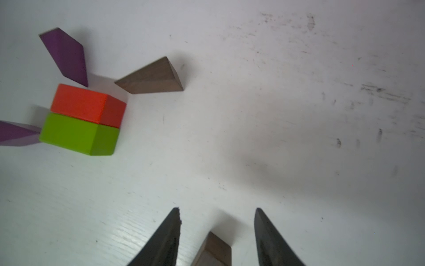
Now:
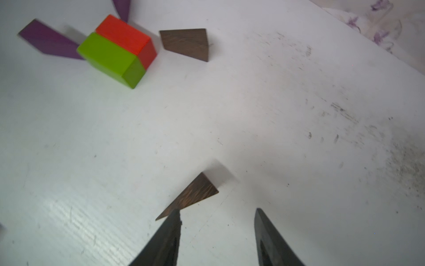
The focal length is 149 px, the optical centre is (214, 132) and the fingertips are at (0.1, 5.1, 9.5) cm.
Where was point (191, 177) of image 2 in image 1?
[200, 240]
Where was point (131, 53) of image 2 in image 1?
[92, 123]
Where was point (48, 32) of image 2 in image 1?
[11, 128]
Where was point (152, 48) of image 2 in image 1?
[116, 102]
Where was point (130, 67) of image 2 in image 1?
[96, 139]
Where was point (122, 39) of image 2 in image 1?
[79, 109]
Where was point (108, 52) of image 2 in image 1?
[69, 131]
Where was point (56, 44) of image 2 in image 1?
[20, 138]
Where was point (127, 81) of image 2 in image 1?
[100, 153]
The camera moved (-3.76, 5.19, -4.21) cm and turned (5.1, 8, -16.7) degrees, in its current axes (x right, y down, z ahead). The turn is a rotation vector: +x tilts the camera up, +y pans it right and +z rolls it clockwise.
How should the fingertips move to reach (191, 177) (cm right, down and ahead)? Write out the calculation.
Match in image 1: (200, 240)
Lens distortion: small
Without the rotation = (200, 240) rotated by (-5.1, -8, 16.7) degrees = (141, 253)
Disparity in y = 253 − 177 = 76 px
Pixels from centre = 253 − 132 = 121 px
Depth = (focal length × move down − pixels from centre × move ahead) / disparity = (149 × 5.19 − 121 × (-4.21)) / 76 = (773.31 − (-509.41)) / 76 = 1282.72 / 76 = 16.9 cm
Right of the camera ≈ -2.5 cm
Down from the camera ≈ 4.8 cm
From the fingertips = (right, down, depth) − fingertips = (-2.5, 4.8, 16.9) − (0.1, 5.1, 9.5) = (-2.6, -0.3, 7.4) cm
Between the fingers? no
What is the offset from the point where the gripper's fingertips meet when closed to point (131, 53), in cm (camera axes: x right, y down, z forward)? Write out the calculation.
Match in image 1: (92, 123)
Lens distortion: small
Without the rotation = (92, 123) rotated by (-5.1, -8, 16.7) degrees = (62, 94)
Disparity in x = 62 − 131 = -69 px
Pixels from centre = 62 − 214 = -152 px
Depth = (focal length × move right − pixels from centre × move ahead) / disparity = (149 × (-3.76) − (-152) × (-4.21)) / (-69) = (-560.24 − 639.92) / (-69) = -1200.16 / (-69) = 17.4 cm
Right of the camera ≈ -9.7 cm
Down from the camera ≈ -8.5 cm
From the fingertips = (right, down, depth) − fingertips = (-9.7, -8.5, 17.4) − (0.1, 5.1, 9.5) = (-9.8, -13.6, 7.9) cm
Between the fingers? no
